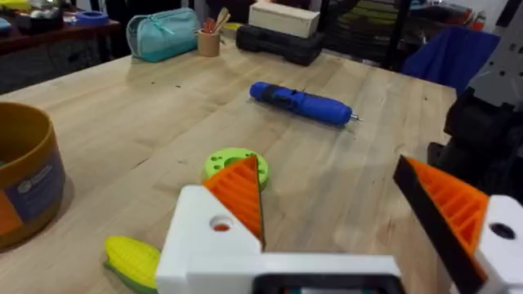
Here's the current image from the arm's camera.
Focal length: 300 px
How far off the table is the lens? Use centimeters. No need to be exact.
Around 28 cm.

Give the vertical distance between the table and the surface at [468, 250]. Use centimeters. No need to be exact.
Around 21 cm.

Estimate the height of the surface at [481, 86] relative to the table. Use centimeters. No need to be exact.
Around 17 cm.

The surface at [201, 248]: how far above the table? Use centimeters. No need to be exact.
Around 21 cm.

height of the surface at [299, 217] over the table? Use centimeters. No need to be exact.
Around 0 cm.

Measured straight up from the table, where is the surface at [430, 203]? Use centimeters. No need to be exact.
Around 21 cm.

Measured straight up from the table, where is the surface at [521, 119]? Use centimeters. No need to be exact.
Around 14 cm.

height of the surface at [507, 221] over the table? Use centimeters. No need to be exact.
Around 22 cm.

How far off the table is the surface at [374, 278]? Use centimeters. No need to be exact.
Around 22 cm.

